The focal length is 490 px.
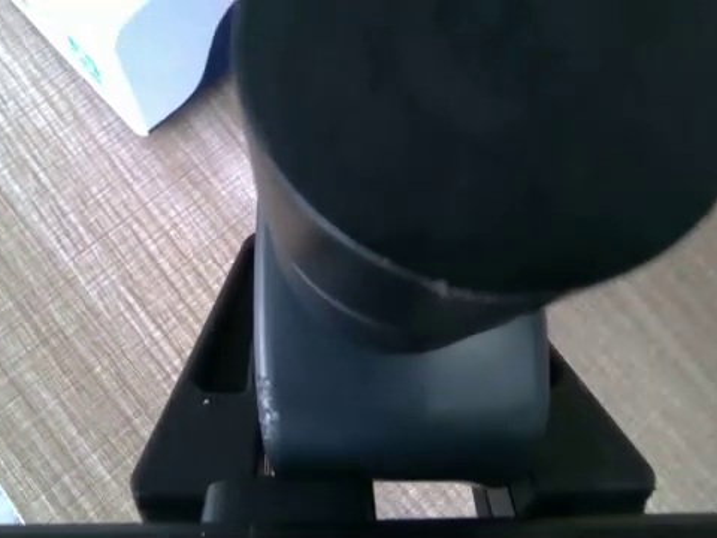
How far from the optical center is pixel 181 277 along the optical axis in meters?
0.169

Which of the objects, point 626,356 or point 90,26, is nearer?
point 90,26

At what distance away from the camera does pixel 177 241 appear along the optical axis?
172 millimetres

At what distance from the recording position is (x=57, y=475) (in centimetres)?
15.0

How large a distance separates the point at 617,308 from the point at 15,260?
218mm

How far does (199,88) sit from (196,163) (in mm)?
29

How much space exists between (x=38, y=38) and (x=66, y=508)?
0.581 feet

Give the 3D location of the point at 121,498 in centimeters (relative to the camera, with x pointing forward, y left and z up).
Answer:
(15.1, 7.7, -7.5)

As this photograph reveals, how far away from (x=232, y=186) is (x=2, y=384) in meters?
0.105

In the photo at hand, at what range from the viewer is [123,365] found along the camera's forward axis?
0.160 metres

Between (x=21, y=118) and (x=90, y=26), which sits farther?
(x=21, y=118)

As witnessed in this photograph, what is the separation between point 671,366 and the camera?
0.183m

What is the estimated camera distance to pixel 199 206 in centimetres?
17.5

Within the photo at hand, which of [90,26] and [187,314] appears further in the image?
[187,314]

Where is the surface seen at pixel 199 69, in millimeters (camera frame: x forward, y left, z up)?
(165, 55, 70)

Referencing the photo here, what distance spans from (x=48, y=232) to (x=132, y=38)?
0.078 m

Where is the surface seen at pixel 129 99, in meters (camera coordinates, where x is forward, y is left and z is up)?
(0.154, 0.076, 0.056)

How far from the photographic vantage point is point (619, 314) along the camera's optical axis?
185 mm

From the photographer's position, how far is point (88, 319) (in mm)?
162

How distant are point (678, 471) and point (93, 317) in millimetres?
208

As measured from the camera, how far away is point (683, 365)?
0.184 m
